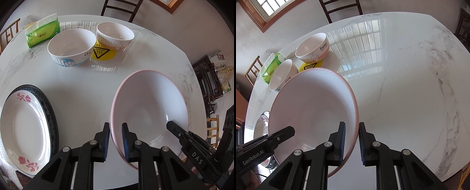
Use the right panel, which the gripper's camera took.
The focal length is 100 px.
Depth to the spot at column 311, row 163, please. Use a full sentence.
The spot at column 311, row 163 appears at a camera distance of 5.2 centimeters.

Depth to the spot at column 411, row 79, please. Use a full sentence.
The spot at column 411, row 79 appears at a camera distance of 19.7 centimeters.

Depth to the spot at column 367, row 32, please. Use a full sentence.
The spot at column 367, row 32 appears at a camera distance of 31.1 centimeters.

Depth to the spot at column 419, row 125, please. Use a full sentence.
The spot at column 419, row 125 appears at a camera distance of 15.4 centimeters.

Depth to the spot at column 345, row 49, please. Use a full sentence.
The spot at column 345, row 49 appears at a camera distance of 29.4 centimeters.

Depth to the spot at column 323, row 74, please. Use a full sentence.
The spot at column 323, row 74 appears at a camera distance of 13.9 centimeters.

